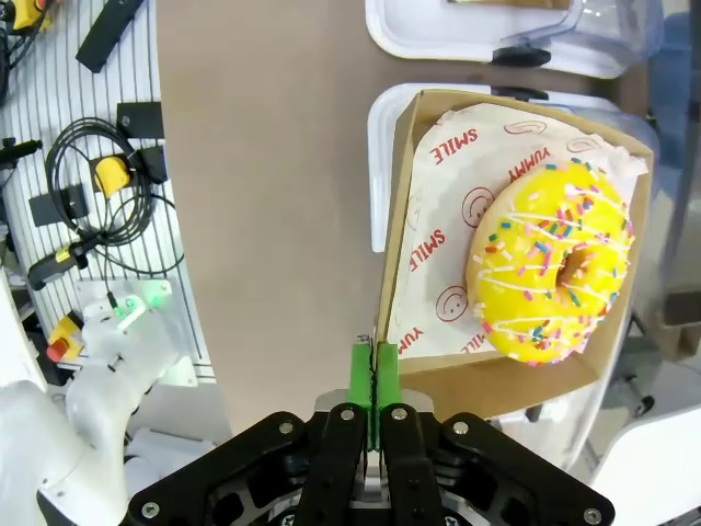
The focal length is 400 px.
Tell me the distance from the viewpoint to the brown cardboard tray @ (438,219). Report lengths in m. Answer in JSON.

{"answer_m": 0.164}

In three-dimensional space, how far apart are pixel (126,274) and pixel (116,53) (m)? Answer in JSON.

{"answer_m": 0.394}

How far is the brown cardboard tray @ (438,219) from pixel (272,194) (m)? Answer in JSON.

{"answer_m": 0.315}

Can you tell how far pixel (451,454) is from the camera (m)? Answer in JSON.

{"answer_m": 0.092}

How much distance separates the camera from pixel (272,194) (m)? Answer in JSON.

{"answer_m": 0.444}

